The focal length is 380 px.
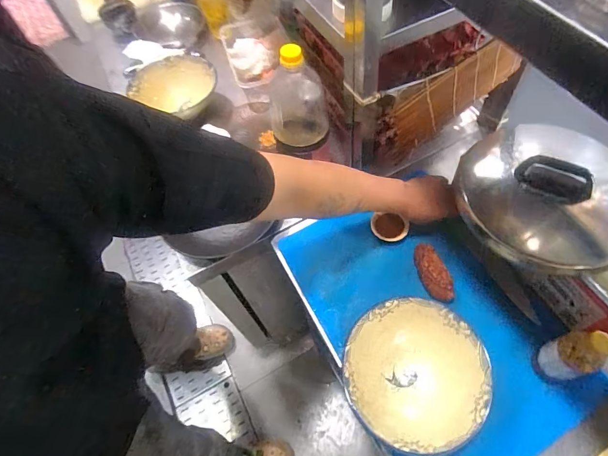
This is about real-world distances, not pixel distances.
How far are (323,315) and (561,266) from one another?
14.83 inches

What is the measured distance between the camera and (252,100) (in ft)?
3.180

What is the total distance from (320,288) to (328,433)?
838 millimetres

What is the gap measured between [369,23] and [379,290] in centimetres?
43.5

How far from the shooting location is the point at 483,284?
0.658 m

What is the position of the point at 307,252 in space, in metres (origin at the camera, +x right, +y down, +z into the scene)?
(0.010, 0.045, 0.715)

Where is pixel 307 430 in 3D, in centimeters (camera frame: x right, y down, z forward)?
(1.7, 66.8, 132.3)

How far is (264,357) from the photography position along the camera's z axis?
4.769 feet

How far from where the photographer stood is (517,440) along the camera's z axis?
55.1cm

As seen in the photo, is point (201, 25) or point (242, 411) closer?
point (201, 25)

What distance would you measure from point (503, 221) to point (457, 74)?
11.89 inches

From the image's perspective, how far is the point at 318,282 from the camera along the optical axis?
0.694m

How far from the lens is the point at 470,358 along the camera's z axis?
1.754 ft

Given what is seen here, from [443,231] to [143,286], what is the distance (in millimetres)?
661

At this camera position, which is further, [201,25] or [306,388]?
[306,388]

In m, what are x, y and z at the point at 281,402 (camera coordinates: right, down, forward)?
(-0.072, 0.601, 1.381)

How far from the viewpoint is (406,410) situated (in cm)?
55.2

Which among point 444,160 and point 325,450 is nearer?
point 444,160

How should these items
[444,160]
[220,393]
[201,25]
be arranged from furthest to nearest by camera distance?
[220,393]
[201,25]
[444,160]

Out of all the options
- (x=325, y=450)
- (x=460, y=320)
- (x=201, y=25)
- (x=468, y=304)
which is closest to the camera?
(x=460, y=320)

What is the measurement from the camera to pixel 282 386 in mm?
1405

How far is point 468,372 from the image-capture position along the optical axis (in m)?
0.530

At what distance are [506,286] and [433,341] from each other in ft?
0.607
